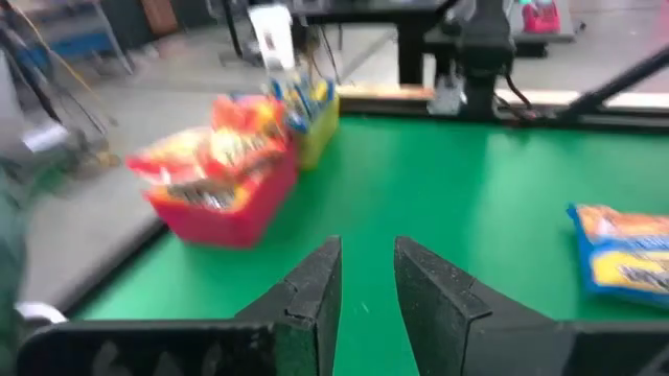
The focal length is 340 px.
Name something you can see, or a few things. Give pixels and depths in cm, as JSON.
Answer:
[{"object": "red bin", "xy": [226, 188], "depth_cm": 37.8}]

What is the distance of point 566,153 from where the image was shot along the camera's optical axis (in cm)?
49.6

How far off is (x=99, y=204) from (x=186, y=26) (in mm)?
3965

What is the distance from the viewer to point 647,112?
539mm

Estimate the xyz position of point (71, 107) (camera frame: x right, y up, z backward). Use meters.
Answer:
(-2.548, 0.807, -3.210)

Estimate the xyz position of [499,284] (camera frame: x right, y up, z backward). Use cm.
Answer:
(15.7, -9.1, -32.7)

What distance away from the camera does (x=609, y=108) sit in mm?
561

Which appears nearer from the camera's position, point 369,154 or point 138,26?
point 369,154

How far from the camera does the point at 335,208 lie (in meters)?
0.453

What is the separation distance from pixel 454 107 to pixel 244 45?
14.236 ft

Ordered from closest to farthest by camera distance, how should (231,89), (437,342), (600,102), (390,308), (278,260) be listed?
1. (437,342)
2. (390,308)
3. (278,260)
4. (600,102)
5. (231,89)

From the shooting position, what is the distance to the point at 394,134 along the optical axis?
60.4 cm

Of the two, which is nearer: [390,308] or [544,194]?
[390,308]

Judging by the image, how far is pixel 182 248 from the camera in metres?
0.421

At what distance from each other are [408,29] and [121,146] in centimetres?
255.4

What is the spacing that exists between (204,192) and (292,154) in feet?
0.477

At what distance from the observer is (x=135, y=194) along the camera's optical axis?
2.072 metres

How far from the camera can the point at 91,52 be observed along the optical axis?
3942 mm
